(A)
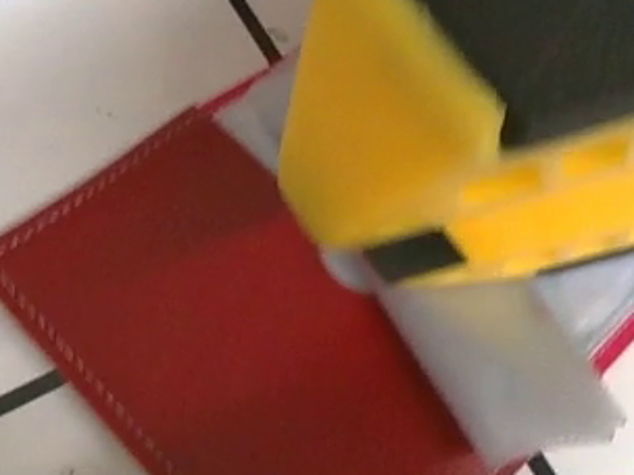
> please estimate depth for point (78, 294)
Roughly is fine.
173 millimetres
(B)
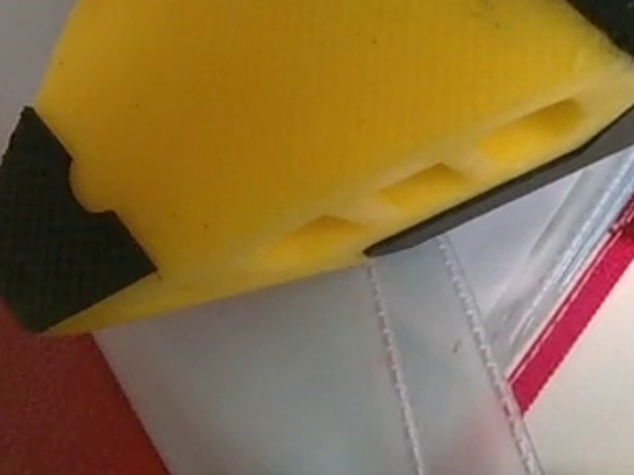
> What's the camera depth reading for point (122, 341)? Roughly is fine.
108 millimetres
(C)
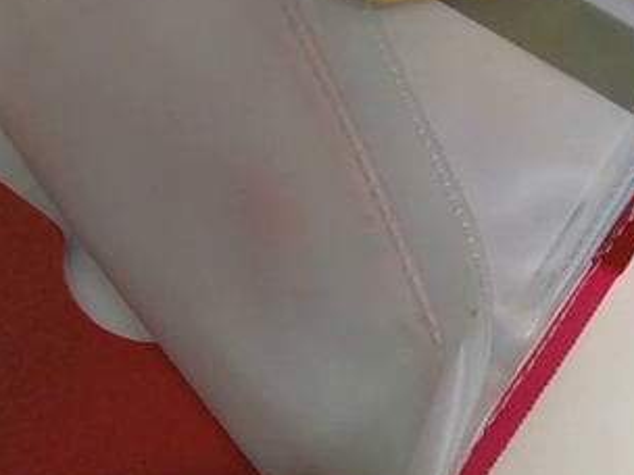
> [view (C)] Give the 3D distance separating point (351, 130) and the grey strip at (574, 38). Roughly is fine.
40 millimetres
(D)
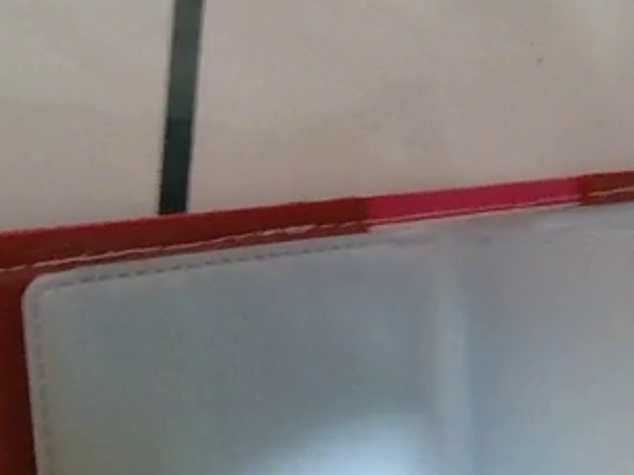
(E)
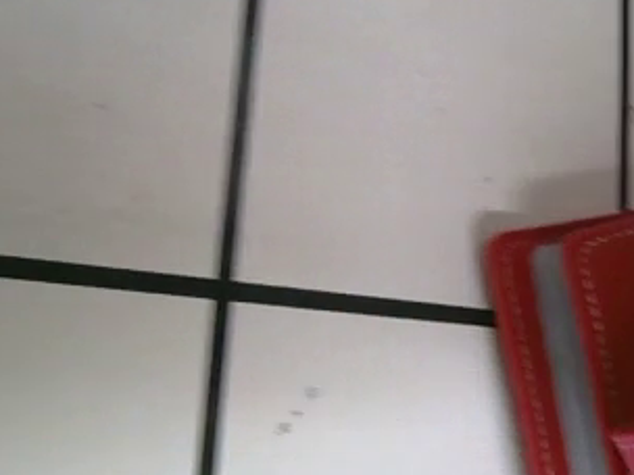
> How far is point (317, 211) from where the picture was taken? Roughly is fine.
172 millimetres
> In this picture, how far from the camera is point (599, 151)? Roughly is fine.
202 millimetres
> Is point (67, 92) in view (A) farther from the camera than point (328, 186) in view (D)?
Yep
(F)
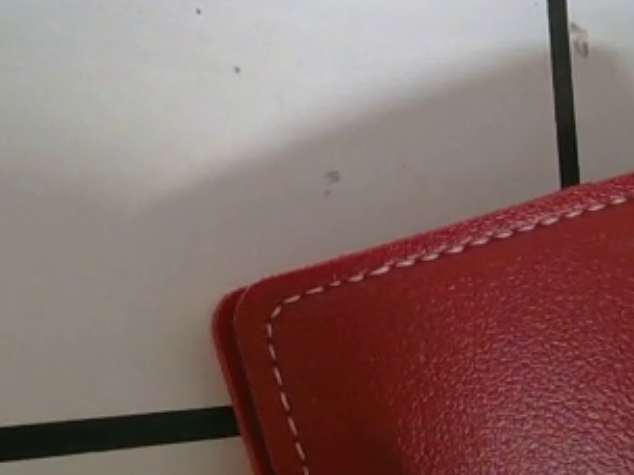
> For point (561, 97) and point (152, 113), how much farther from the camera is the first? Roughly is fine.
24 millimetres
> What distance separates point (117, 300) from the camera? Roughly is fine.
103 millimetres
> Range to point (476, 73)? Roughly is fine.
125 millimetres
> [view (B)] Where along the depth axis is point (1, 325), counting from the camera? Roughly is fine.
114 millimetres
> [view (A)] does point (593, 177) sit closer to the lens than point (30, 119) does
Yep
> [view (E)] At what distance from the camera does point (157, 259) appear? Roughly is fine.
159 millimetres
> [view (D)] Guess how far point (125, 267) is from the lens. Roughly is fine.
99 millimetres
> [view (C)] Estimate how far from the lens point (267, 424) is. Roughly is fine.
105 millimetres
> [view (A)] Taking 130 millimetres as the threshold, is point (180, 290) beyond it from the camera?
Yep
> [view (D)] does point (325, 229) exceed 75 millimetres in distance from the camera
Yep
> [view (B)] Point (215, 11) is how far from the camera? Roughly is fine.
73 millimetres
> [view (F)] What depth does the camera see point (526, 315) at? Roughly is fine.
94 millimetres
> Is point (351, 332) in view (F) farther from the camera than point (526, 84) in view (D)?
Nope
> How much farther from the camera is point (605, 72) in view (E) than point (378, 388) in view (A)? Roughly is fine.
42 millimetres
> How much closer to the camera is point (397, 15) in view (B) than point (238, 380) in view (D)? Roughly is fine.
39 millimetres
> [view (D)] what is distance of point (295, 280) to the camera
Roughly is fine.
109 millimetres
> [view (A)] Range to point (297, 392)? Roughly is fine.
164 millimetres
